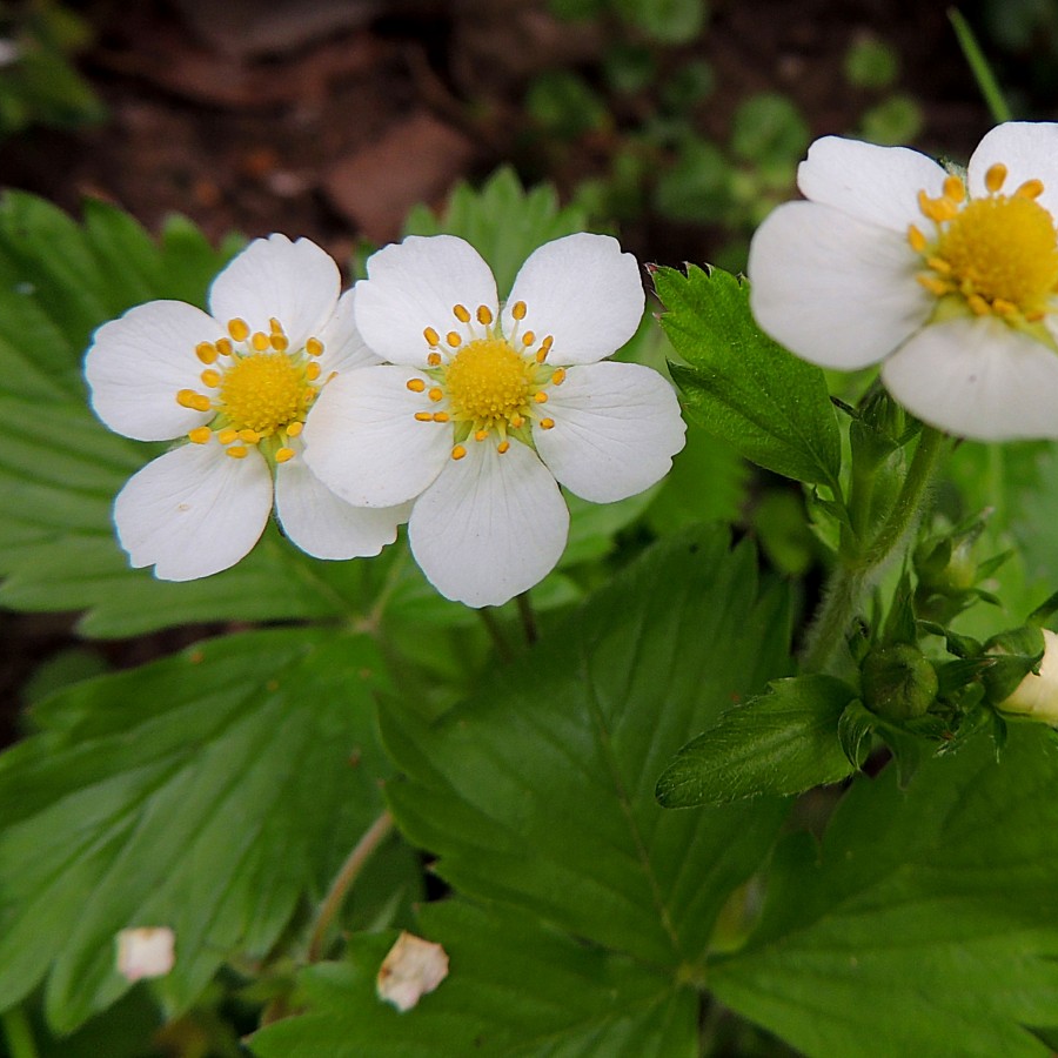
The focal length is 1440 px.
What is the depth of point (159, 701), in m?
0.078
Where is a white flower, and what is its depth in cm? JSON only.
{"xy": [977, 282], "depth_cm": 4.8}
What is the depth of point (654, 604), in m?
0.068
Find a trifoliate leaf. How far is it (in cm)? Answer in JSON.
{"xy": [602, 757], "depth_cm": 6.7}
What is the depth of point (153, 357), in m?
0.058
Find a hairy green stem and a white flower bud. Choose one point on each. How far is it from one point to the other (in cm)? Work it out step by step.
Hairy green stem: pixel (871, 557), depth ≈ 5.5 cm
White flower bud: pixel (1049, 684), depth ≈ 5.3 cm
Gap across the image ≈ 0.8 cm
Depth gap = 5.5 − 5.3 = 0.2 cm
Straight-line distance = √(gap across the image² + depth gap²) = √(0.8² + 0.2²) = 0.8 cm
